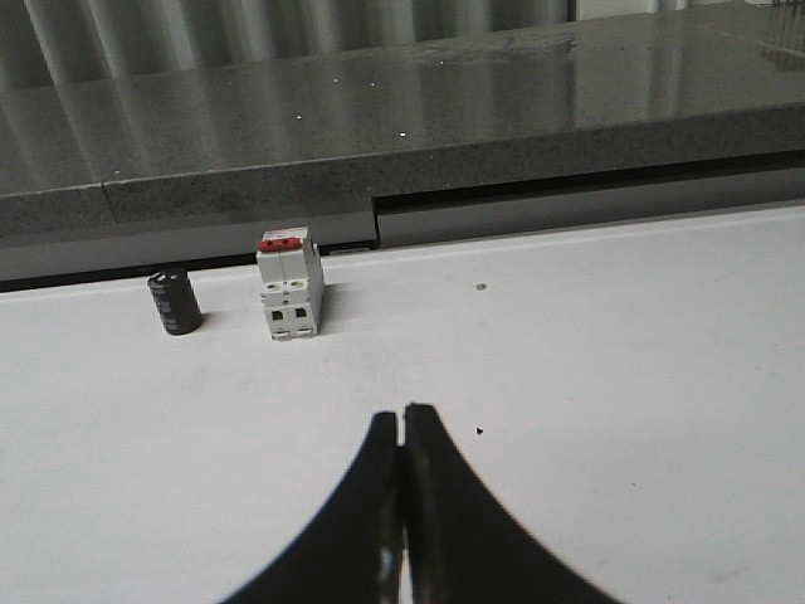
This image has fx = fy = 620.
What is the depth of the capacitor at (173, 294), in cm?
48.1
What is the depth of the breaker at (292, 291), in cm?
47.2
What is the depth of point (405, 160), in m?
0.528
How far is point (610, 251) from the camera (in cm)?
53.0
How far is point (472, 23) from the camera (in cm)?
106.3
